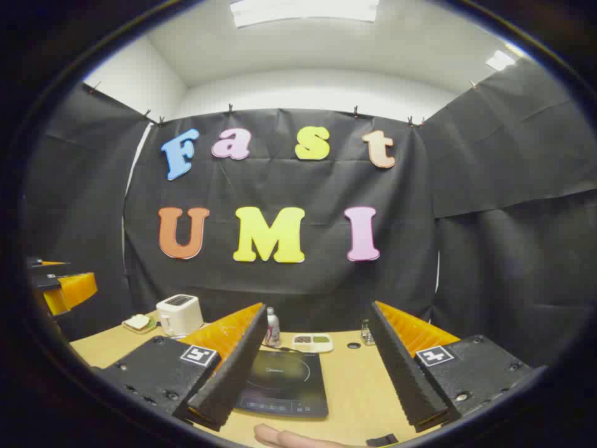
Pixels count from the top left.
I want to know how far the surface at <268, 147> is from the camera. In camera coordinates, the surface at <268, 147> has a depth of 113.4 cm.
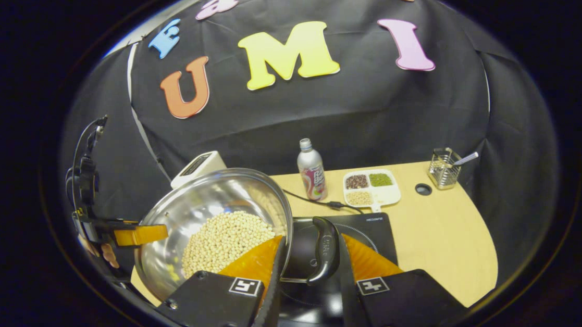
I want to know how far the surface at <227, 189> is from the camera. In camera coordinates, the surface at <227, 189> has a depth of 24.0 cm.
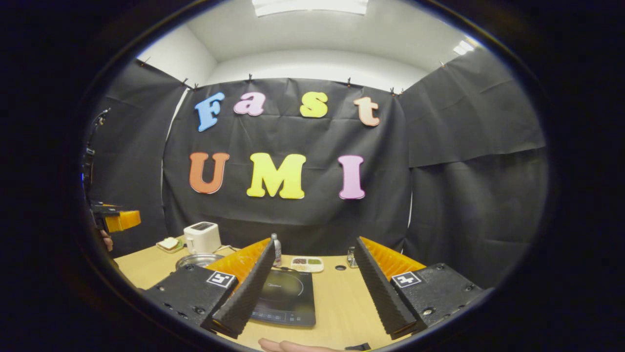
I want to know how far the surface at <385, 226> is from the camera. In camera coordinates, the surface at <385, 226> has a depth of 93.6 cm.
